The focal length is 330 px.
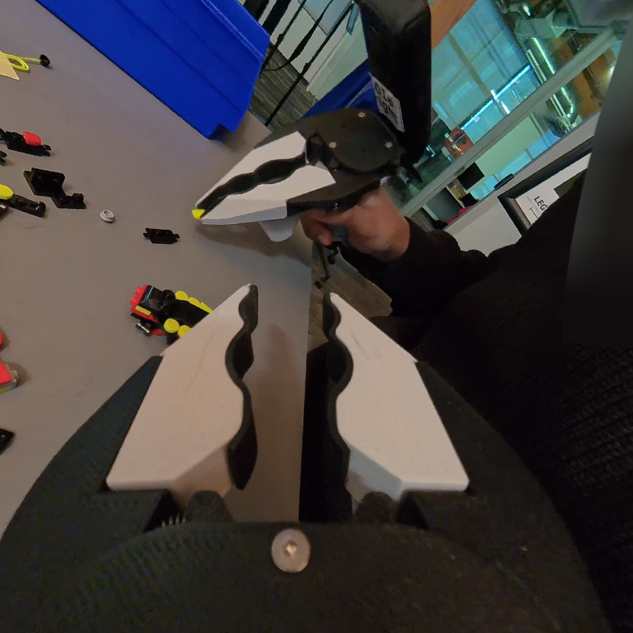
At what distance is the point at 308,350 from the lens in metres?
0.319

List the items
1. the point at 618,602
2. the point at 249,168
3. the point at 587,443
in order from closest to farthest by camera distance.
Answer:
the point at 618,602 → the point at 587,443 → the point at 249,168

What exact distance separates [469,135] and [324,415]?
238.02 inches

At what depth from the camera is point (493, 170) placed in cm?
448.8

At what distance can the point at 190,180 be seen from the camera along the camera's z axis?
0.310 meters

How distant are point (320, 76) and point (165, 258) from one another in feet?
17.952

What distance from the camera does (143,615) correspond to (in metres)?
0.041

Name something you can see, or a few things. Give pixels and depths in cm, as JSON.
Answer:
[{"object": "grey tabletop", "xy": [81, 110], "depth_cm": 25.6}, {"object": "model", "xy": [167, 310], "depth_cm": 17.8}]

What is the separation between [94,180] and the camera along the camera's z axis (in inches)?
8.79

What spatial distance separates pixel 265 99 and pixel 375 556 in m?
4.016

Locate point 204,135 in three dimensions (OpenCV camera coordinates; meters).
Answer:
(-0.133, -0.211, 0.384)

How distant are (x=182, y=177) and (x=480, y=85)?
6.285 metres

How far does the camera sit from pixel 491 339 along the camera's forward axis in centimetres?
24.0

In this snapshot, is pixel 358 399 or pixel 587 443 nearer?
pixel 358 399

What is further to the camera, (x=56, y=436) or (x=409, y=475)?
(x=56, y=436)

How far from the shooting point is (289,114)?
12.406 feet

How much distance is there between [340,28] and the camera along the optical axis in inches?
162.09

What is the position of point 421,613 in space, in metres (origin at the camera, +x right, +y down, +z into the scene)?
(0.014, 0.040, 0.044)
